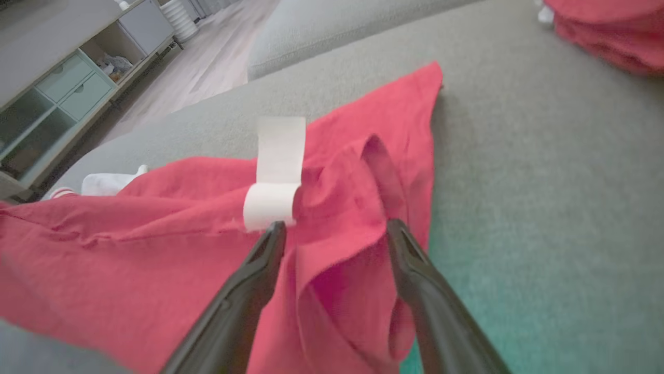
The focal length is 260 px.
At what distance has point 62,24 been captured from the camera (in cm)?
175.9

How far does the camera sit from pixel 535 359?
9.5cm

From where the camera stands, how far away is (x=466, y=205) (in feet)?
0.435

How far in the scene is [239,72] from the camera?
1.484 meters

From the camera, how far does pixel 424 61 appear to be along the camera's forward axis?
215mm

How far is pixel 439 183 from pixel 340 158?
0.060m

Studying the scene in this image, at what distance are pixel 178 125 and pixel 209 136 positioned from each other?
0.104 metres

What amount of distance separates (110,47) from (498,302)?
306.3 centimetres

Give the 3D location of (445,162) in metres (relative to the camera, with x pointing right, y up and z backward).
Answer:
(0.066, 0.026, -0.151)

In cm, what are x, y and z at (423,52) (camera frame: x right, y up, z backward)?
(8.1, 14.0, -22.7)

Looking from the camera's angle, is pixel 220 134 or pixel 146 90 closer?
pixel 220 134

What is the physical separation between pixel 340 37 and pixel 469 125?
384 millimetres

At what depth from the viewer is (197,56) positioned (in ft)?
6.830

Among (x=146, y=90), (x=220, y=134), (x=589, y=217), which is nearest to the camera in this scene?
(x=589, y=217)

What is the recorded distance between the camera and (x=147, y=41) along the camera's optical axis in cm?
209.4

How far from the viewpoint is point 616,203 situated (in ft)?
0.358

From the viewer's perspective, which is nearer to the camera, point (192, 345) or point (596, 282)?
point (192, 345)
